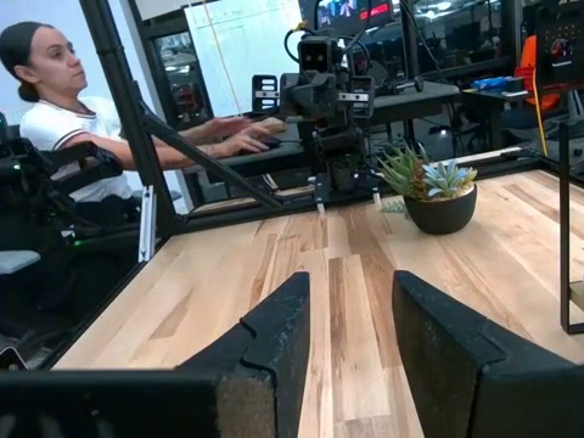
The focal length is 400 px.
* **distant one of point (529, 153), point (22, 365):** point (529, 153)
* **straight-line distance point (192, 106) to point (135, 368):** 290.7 cm
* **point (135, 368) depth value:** 41.5 cm
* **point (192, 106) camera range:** 307.3 cm
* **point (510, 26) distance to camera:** 321.6 cm
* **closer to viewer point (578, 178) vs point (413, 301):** point (413, 301)
